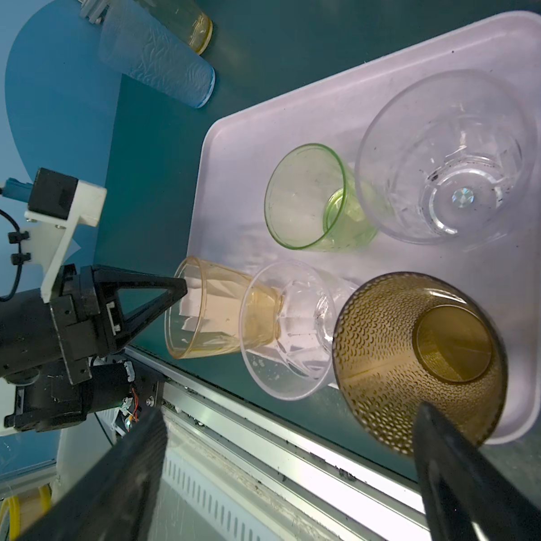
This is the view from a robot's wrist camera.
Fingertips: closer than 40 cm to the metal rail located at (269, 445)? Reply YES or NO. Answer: YES.
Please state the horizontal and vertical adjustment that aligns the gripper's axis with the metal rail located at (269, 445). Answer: Left: 1.1 cm, then down: 21.6 cm.
